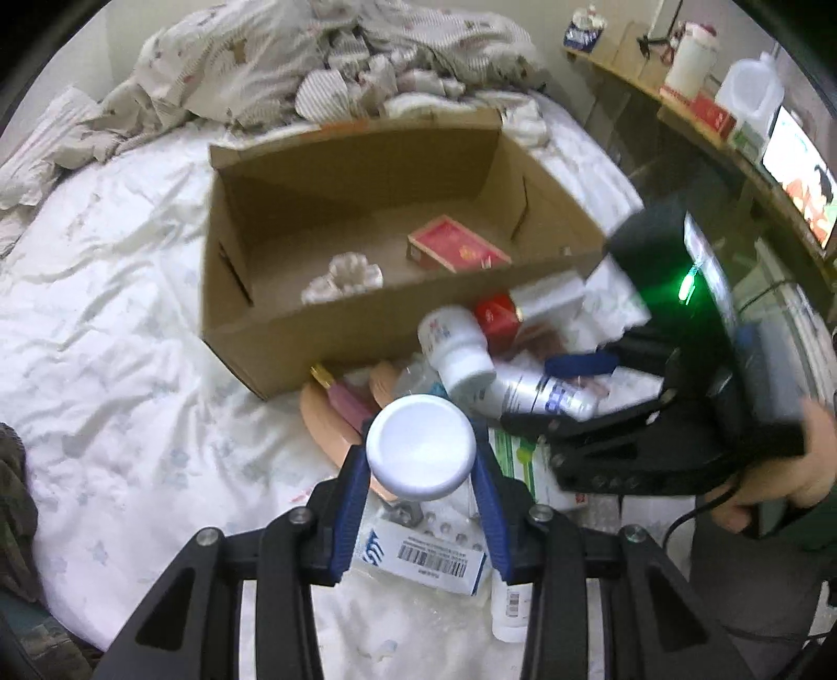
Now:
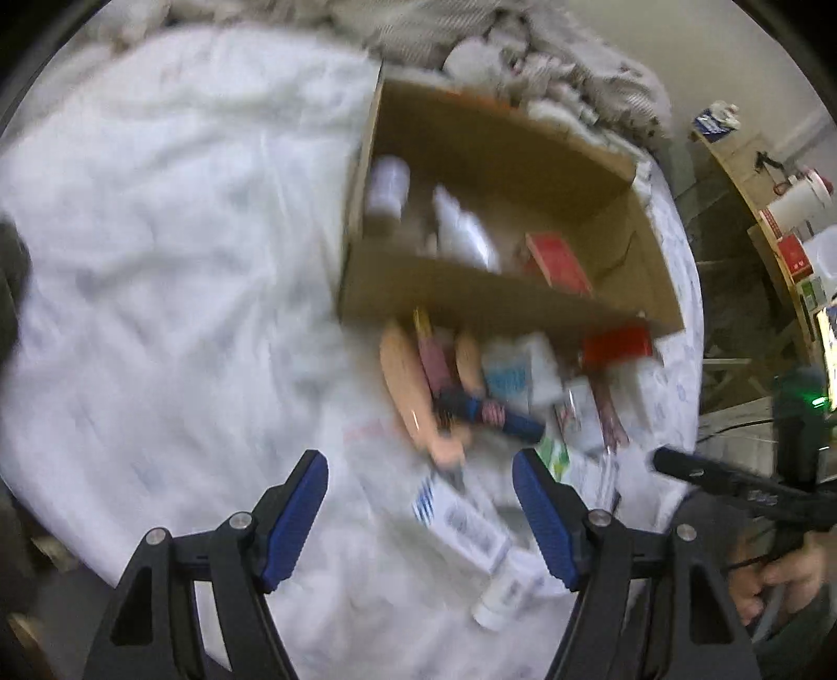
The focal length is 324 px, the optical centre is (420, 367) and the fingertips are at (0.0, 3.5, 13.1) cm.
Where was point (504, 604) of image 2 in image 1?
[510, 616]
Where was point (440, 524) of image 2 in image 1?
[396, 565]
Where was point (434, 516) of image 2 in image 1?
[386, 559]
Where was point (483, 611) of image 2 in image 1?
[499, 627]
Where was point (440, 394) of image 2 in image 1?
[364, 431]
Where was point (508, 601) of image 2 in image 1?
[512, 612]
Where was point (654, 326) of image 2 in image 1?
[585, 259]
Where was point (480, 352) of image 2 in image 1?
[397, 375]
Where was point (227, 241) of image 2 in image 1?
[156, 369]
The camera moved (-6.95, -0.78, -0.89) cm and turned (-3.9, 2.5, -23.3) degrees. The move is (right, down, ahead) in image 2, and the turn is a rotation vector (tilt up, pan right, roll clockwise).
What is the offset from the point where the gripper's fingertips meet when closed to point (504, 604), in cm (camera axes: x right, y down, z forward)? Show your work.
In image 1: (510, 616)
Lens distortion: too large to triangulate
Depth by eye ~ 17.1 cm
Right of the camera ~ 5.7 cm
Down from the camera ~ 16.1 cm
Offset = (right, down, depth) - fingertips = (5.7, 16.1, 17.1) - (0.0, 3.5, 13.1) = (5.7, 12.6, 4.0) cm
Between the fingers? no
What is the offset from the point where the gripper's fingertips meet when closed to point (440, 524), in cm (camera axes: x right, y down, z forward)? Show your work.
In image 1: (396, 565)
Lens distortion: too large to triangulate
Depth by eye ~ 16.6 cm
Right of the camera ~ 1.1 cm
Down from the camera ~ 8.8 cm
Offset = (right, down, depth) - fingertips = (1.1, 8.8, 16.6) - (0.0, 3.5, 13.1) = (1.1, 5.3, 3.5) cm
Between the fingers? no
